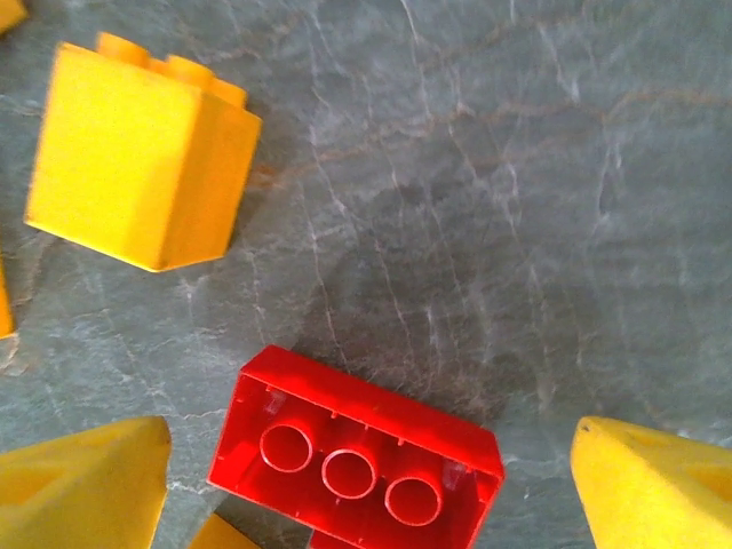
In a mirrored copy of the camera image, which side of the upside-down red brick at (355, 456) would the yellow brick at (142, 160) appear on: right or left?
Answer:
Right
To move the yellow brick at (142, 160) away from the middle of the image, do I slide it right or left?
Answer:
Left
